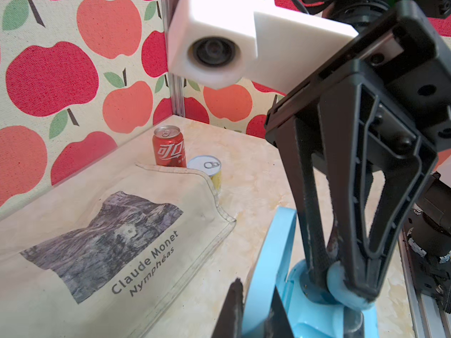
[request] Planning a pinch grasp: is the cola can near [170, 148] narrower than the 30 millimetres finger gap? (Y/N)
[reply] N
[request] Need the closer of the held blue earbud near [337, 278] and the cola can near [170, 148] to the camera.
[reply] the held blue earbud
